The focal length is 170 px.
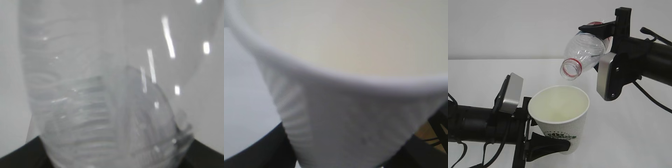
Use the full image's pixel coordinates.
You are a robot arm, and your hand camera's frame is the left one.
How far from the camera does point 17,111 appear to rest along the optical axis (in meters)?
0.419

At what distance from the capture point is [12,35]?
422 mm

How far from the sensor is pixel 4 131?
372 millimetres

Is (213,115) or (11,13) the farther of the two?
(11,13)

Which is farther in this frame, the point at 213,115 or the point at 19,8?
the point at 19,8

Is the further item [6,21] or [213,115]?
[6,21]

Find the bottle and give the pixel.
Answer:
(105,87)

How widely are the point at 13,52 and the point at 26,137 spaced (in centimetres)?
21.8

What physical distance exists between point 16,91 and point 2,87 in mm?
46

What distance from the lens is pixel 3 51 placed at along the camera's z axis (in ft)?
1.272

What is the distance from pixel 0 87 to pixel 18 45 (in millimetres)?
122

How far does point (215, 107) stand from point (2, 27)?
47.2 cm

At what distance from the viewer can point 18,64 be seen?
0.438m

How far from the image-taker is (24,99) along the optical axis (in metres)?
0.449

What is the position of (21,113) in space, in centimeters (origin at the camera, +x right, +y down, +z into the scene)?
(-23.0, 9.1, 43.6)

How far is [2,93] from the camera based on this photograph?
1.230 ft

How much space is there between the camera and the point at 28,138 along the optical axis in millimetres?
435

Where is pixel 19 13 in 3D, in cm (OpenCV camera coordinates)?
(-23.4, -16.1, 43.4)
